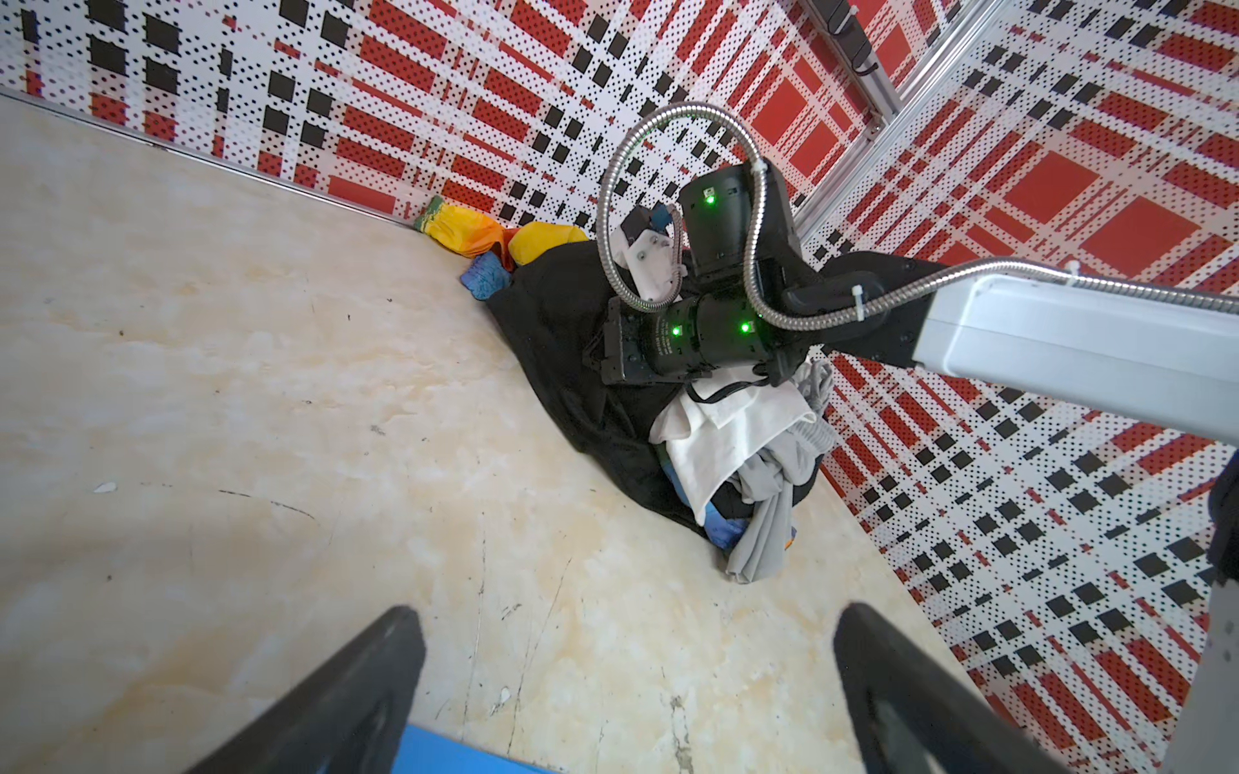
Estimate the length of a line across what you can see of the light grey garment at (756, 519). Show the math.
Real span ~ 14.9 cm
Edges: (732, 575), (800, 421)
Span in the image = sqrt((800 - 732)**2 + (575 - 421)**2) = 168 px
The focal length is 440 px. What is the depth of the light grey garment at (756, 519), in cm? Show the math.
Distance = focal length * real span / span in the image = 440 * 14.9 / 168 = 39.0 cm
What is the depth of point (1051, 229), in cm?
60.1
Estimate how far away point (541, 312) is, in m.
0.46
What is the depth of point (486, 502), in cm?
32.7
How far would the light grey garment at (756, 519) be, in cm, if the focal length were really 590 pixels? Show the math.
Distance = focal length * real span / span in the image = 590 * 14.9 / 168 = 52.3 cm
